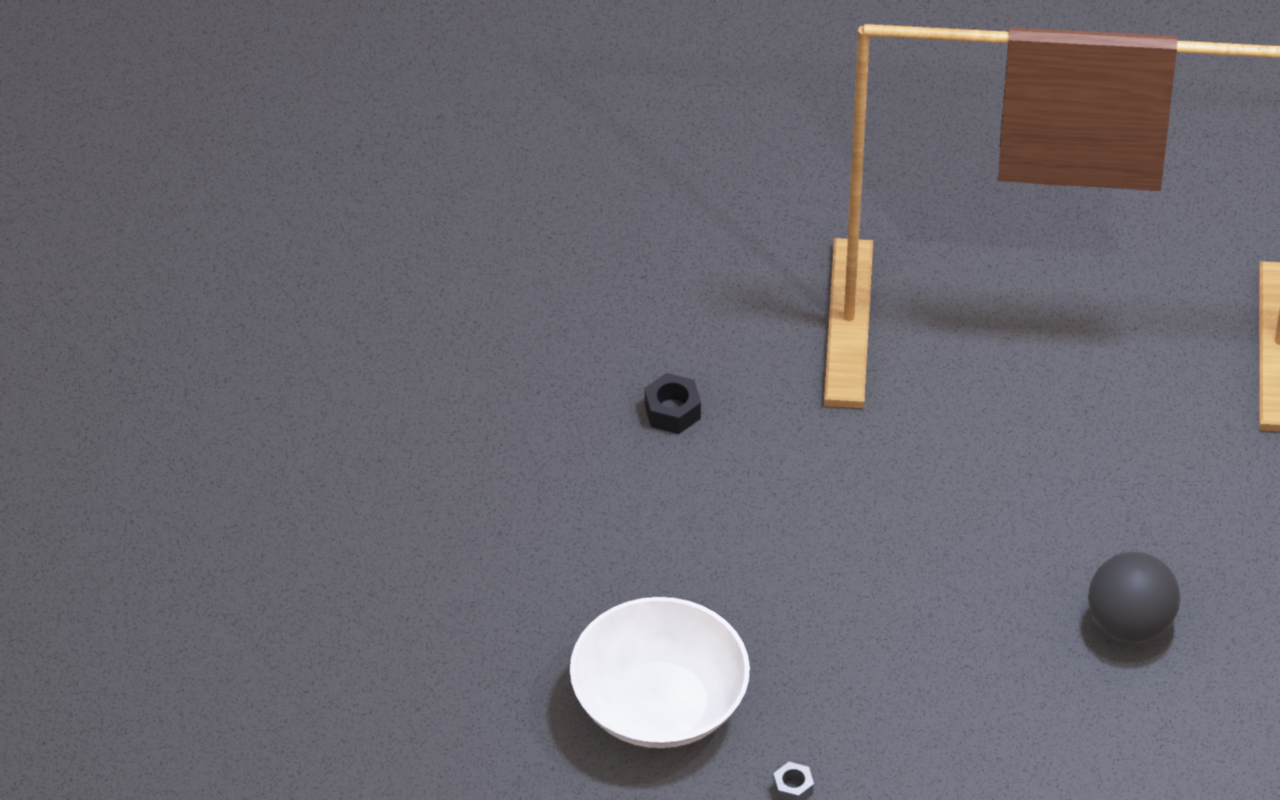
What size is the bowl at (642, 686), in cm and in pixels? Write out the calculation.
Physical span ≈ 11.7 cm
Edge pixels: (602, 727), (716, 614)
Span in the image = √((716 − 602)² + (727 − 614)²) = 161 px
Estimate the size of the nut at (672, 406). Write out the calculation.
Physical span ≈ 4.5 cm
Edge pixels: (672, 374), (672, 432)
Span in the image = 432 − 374 = 58 px
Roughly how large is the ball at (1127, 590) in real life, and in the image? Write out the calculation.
Physical span ≈ 6.5 cm
Edge pixels: (1102, 565), (1166, 629)
Span in the image = √((1166 − 1102)² + (629 − 565)²) = 91 px
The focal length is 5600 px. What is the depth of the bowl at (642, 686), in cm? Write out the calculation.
Distance = focal length × physical span ÷ span in the image = 5600 × 11.7 ÷ 161 = 407.0 cm
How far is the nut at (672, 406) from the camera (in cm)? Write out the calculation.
Distance = focal length × physical span ÷ span in the image = 5600 × 4.5 ÷ 58 = 434.5 cm
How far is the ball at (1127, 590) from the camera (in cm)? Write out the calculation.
Distance = focal length × physical span ÷ span in the image = 5600 × 6.5 ÷ 91 = 400.0 cm
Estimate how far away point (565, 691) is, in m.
4.05
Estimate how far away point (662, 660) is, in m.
4.06
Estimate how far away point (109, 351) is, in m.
4.25
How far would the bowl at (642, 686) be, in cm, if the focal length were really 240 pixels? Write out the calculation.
Distance = focal length × physical span ÷ span in the image = 240 × 11.7 ÷ 161 = 17.4 cm
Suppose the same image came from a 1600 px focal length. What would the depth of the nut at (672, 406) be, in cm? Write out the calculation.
Distance = focal length × physical span ÷ span in the image = 1600 × 4.5 ÷ 58 = 124.1 cm
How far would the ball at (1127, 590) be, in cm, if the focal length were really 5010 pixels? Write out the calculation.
Distance = focal length × physical span ÷ span in the image = 5010 × 6.5 ÷ 91 = 357.9 cm
